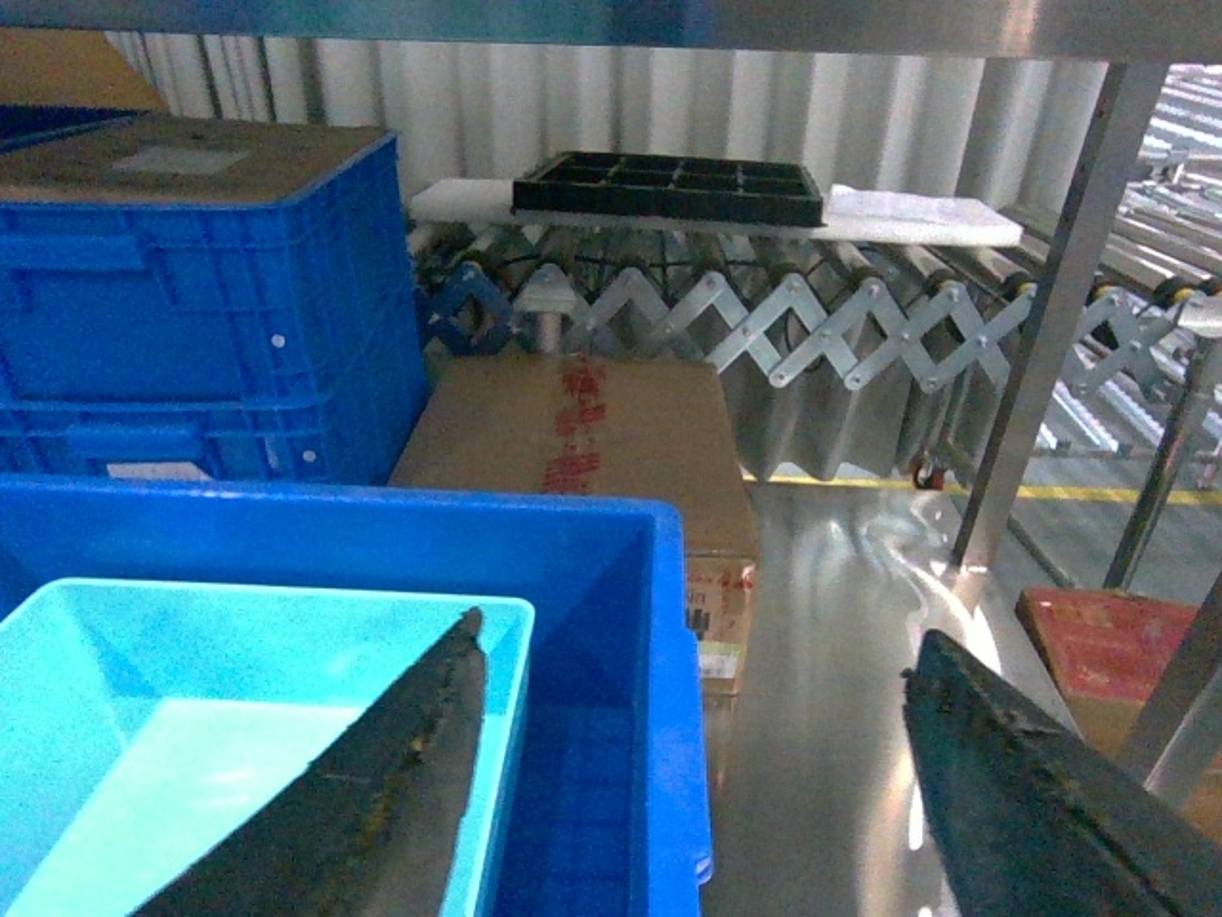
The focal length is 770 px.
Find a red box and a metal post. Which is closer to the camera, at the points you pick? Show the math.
Red box: pixel (1098, 640), depth ≈ 96.8 cm
Metal post: pixel (1041, 308), depth ≈ 81.9 cm
Comparison: 81.9 < 96.8
Answer: metal post
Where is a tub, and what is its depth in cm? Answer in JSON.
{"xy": [174, 709], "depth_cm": 53.2}
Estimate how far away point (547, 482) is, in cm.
80.5
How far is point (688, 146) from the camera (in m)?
1.597
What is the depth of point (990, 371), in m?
1.097
